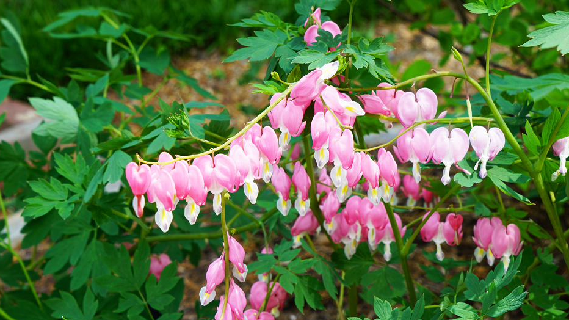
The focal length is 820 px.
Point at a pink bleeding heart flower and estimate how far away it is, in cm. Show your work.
Pixel: (163, 198)
Edge pixels: (163, 169), (164, 232)
Span in pixels = sqrt((164 - 163)**2 + (232 - 169)**2) = 63 px
Physical span ~ 3.9 cm
Depth = focal length * physical span / span in pixels = 820 * 3.9 / 63 = 50.8 cm
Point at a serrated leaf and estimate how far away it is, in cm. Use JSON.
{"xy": [561, 32], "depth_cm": 50.7}
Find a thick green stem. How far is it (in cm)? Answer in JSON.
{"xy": [563, 239], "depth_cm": 57.7}
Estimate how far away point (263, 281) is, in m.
0.650
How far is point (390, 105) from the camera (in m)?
0.579
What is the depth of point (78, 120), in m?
0.726
